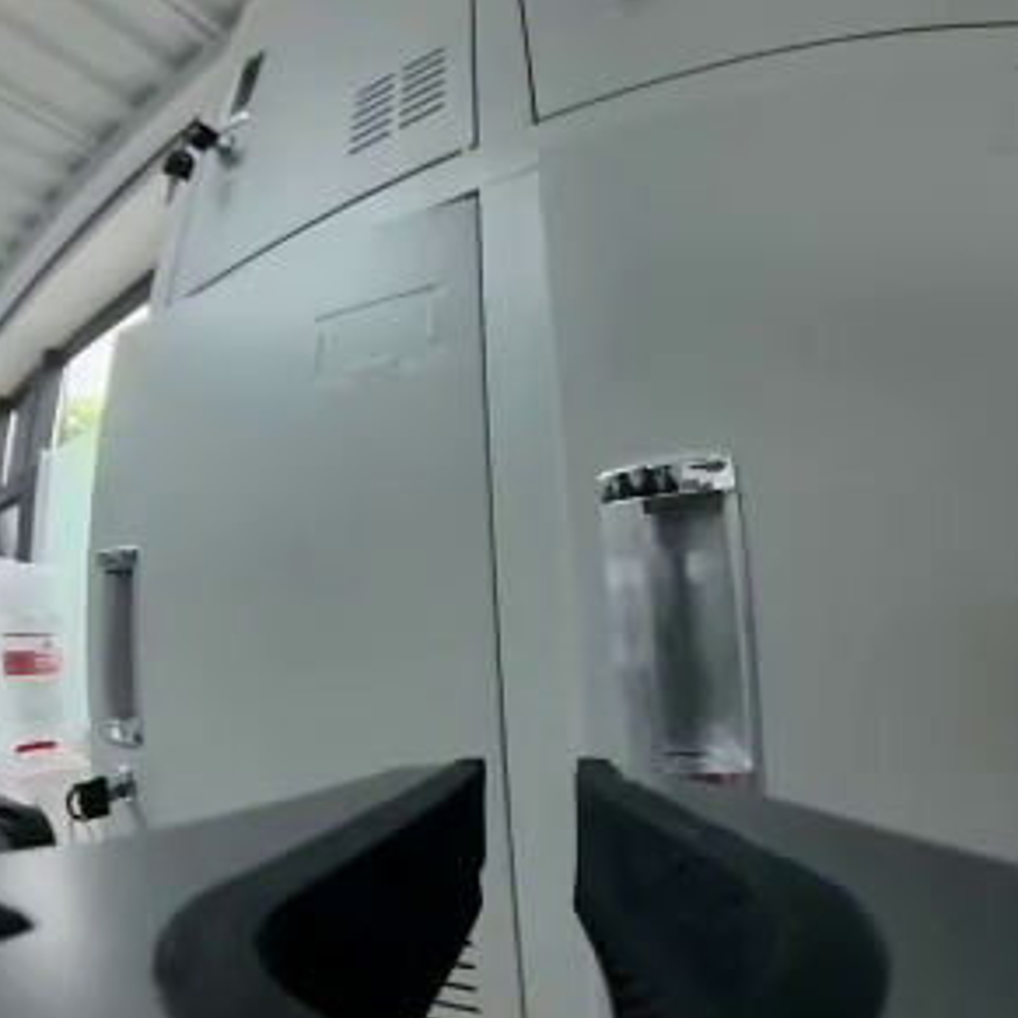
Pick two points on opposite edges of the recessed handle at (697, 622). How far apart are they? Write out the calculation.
Actual size ≈ 4.3 cm
Opposite edges: (610, 630), (749, 618)
Size in the image = √((749 - 610)² + (630 - 618)²) = 140 px
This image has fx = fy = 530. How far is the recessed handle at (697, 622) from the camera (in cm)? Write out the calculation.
Distance from the camera = focal length × actual size / size in the image = 530 × 4.3 / 140 = 16.3 cm
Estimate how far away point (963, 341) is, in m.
0.136
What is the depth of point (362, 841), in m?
0.065
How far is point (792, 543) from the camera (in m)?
0.149
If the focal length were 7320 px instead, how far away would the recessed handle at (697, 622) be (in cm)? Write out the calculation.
Distance from the camera = focal length × actual size / size in the image = 7320 × 4.3 / 140 = 224.8 cm
